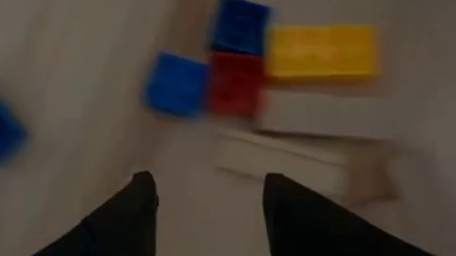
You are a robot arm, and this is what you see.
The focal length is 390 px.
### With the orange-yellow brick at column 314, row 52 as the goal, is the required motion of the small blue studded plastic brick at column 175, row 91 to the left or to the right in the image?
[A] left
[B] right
B

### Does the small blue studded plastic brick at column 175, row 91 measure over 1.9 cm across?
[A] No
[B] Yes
B

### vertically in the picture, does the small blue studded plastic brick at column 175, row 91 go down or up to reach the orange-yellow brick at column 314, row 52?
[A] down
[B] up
B

